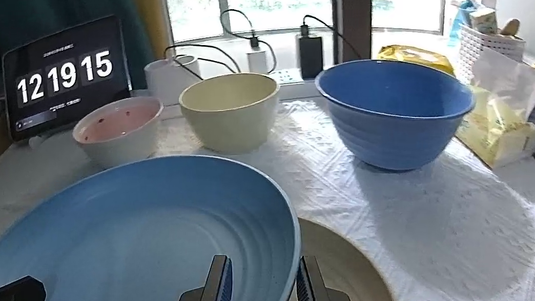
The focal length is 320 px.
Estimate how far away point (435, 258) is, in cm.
21.9
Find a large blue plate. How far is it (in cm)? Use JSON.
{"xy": [135, 255], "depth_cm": 16.8}
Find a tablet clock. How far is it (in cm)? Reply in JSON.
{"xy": [64, 76], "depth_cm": 44.6}
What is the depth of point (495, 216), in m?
0.24
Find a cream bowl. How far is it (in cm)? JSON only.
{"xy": [230, 111], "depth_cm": 31.3}
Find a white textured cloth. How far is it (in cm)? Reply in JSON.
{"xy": [496, 255], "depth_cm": 20.6}
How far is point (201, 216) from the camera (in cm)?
18.2
